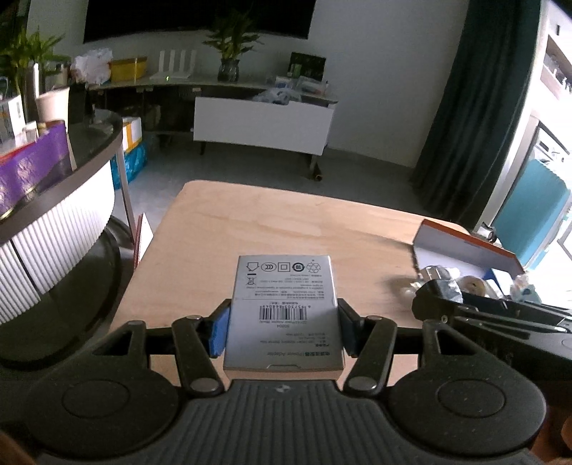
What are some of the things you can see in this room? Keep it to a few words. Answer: Table, grey box, plants, curtain, desk, gripper
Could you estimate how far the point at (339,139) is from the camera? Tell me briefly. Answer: Somewhere near 60.3 in.
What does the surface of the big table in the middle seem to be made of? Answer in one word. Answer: Wood
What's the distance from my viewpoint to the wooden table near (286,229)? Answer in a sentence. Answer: The wooden table near (286,229) sits about 14.4 in away.
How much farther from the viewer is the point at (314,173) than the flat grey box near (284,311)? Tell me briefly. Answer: About 48.5 in.
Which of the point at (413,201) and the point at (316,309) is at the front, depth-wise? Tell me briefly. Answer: the point at (316,309)
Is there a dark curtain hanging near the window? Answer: Yes, on the right
